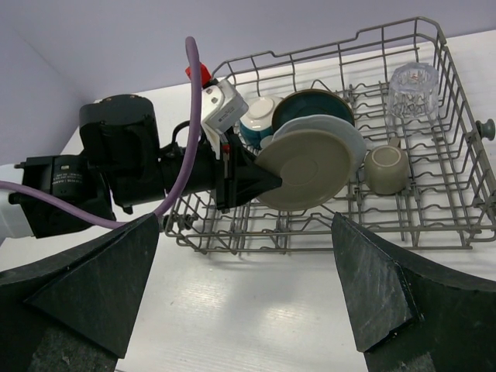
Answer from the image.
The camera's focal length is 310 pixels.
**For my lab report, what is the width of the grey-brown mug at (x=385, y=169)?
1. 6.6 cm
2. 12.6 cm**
1

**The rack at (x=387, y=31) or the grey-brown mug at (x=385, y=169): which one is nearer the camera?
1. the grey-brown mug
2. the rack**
1

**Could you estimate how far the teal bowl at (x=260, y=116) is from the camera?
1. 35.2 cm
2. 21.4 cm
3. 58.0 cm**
3

